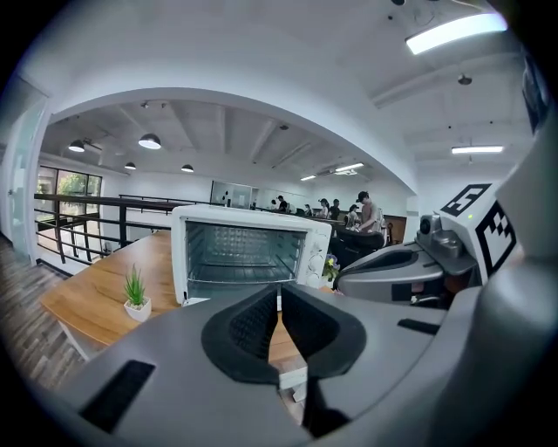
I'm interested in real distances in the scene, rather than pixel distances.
need distance the spot at <357, 275> to the spot at <227, 127>
A rough figure will do. Don't use digits.
fifteen feet
How distant is the spot at <195, 183> from the spot at <210, 169>? A rough figure will do. Don't use digits.
three feet
Is the spot at <195, 183> farther from the camera than the spot at <191, 120>, or is it the other way around?
the spot at <195, 183>
In terms of depth, which comes first from the camera: the spot at <357, 275> or the spot at <227, 127>?
the spot at <357, 275>
The spot at <210, 169> — depth? A rough figure will do. Don't use digits.
sixteen feet
For the spot at <230, 254> and the spot at <197, 183>, which is farther from the camera?
the spot at <197, 183>
Say how far the spot at <230, 254> is from the spot at <191, 120>. A rough figure will do. Don't use digits.
fourteen feet
